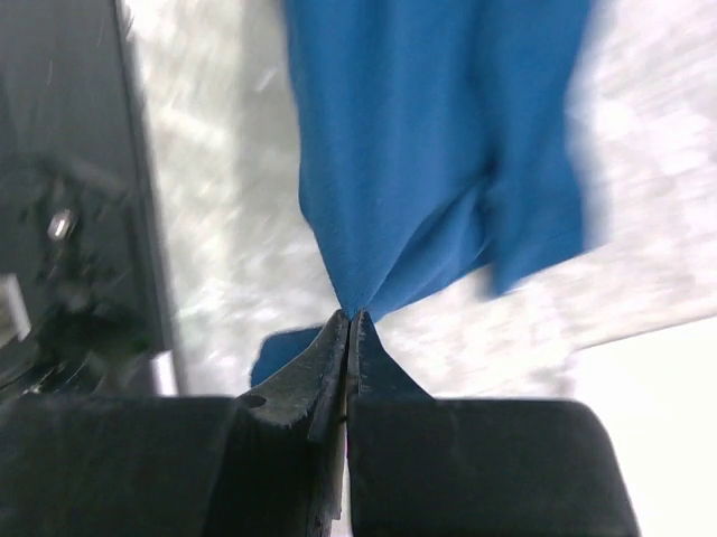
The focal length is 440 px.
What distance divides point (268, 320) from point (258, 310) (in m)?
0.012

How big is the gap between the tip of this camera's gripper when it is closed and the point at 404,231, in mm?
183

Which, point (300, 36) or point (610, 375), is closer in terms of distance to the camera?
point (300, 36)

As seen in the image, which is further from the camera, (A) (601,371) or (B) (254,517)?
(A) (601,371)

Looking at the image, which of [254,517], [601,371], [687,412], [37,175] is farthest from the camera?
[687,412]

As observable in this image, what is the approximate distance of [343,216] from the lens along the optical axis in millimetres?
299

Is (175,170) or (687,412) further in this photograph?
(687,412)

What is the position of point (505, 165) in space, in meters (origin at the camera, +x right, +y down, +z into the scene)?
(0.109, -0.080, 0.346)

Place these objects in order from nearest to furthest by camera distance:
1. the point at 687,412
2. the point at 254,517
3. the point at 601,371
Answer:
the point at 254,517
the point at 601,371
the point at 687,412

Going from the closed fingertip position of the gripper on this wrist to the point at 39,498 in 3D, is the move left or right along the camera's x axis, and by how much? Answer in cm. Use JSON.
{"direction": "left", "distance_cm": 1.7}

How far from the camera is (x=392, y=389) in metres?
0.082

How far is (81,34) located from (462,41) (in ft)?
0.788

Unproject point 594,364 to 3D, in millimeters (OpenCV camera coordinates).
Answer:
(237, 102, 457)

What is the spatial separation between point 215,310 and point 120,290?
65mm

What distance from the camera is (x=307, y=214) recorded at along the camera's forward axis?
317 mm

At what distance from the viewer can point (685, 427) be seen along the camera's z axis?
53.8 centimetres

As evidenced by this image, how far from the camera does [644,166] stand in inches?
15.38

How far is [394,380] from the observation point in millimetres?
87

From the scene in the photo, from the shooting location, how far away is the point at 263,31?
0.907 ft

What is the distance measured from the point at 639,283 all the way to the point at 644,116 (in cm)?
16.3

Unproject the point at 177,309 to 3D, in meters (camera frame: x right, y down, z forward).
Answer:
(-0.139, 0.032, 0.322)

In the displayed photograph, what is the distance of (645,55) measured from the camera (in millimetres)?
353

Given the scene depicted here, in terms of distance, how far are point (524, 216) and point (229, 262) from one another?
23.8 cm

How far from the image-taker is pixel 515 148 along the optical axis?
13.54 inches

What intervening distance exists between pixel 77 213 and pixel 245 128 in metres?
0.118

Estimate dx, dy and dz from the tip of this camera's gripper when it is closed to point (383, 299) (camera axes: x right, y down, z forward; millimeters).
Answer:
(18, 7, 190)

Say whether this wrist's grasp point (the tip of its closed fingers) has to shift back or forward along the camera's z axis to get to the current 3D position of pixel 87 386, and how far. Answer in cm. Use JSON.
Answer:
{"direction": "forward", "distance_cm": 4.9}
